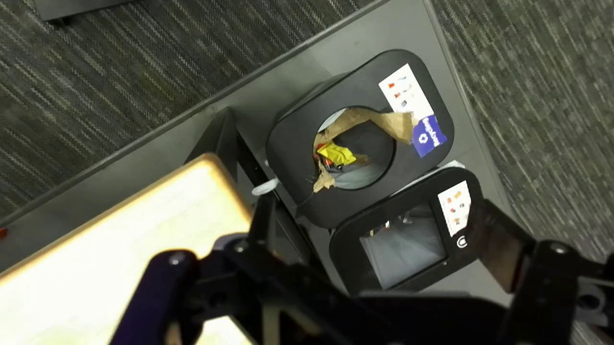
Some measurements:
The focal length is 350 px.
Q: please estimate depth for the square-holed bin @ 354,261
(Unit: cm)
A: About 86.5 centimeters.
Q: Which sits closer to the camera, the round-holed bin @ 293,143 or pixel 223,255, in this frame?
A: Pixel 223,255, I think.
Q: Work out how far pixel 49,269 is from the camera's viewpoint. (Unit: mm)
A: Estimated at 274 millimeters.
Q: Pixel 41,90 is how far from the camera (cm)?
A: 113.4 centimeters or so.
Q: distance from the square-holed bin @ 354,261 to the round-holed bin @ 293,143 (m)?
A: Looks like 0.328 meters.
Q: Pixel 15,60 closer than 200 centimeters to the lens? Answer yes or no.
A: yes
